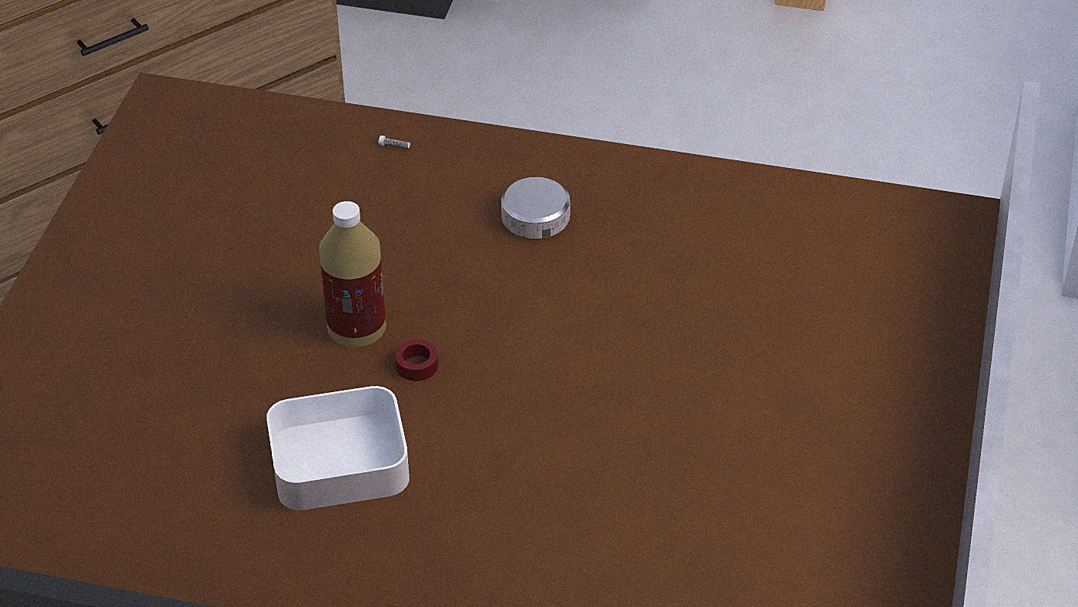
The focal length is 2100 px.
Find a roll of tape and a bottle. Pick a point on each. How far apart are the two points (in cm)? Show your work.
Roll of tape: pixel (413, 350), depth ≈ 243.7 cm
Bottle: pixel (352, 280), depth ≈ 237.9 cm
Offset across the image ≈ 10.5 cm
Depth offset = 243.7 − 237.9 = 5.8 cm
Distance = √(offset across the image² + depth offset²) = √(10.5² + 5.8²) = 12.0 cm
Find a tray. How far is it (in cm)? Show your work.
Position in the image: (338, 447)
Edges: (273, 458), (404, 437)
Span in pixels = √((404 − 273)² + (458 − 437)²) = 133 px
Real span ≈ 14.8 cm
Depth = focal length × real span ÷ span in pixels = 2100 × 14.8 ÷ 133 = 233.7 cm
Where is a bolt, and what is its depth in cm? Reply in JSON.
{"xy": [393, 142], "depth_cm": 270.7}
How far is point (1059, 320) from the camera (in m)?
3.78
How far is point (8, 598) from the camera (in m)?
1.60
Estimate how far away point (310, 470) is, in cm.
231.5
